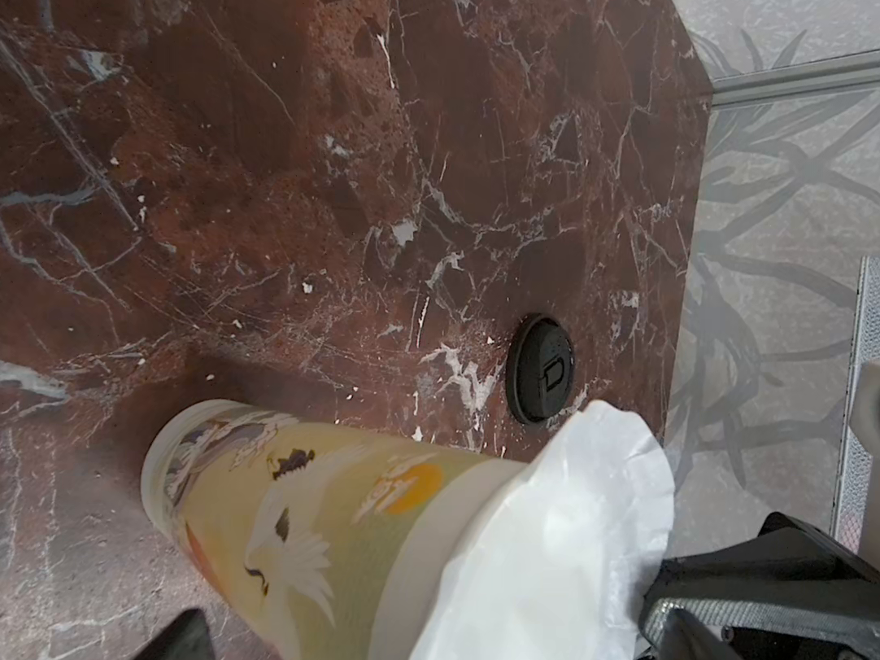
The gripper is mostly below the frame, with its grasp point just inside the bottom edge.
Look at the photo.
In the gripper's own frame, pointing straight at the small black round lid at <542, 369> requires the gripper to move down.
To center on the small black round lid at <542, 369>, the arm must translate right.
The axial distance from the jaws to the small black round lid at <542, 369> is 31 centimetres.
